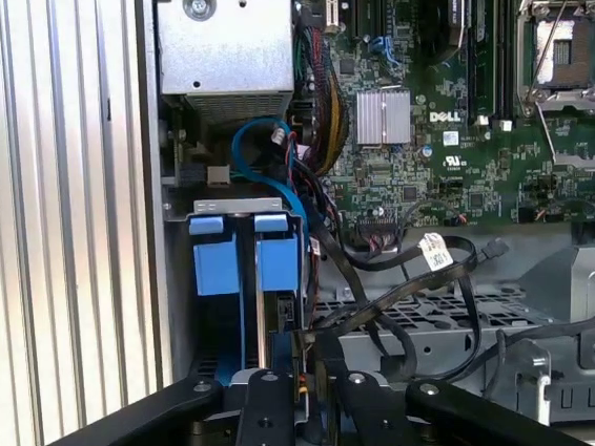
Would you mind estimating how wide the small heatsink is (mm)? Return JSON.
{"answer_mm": 43}

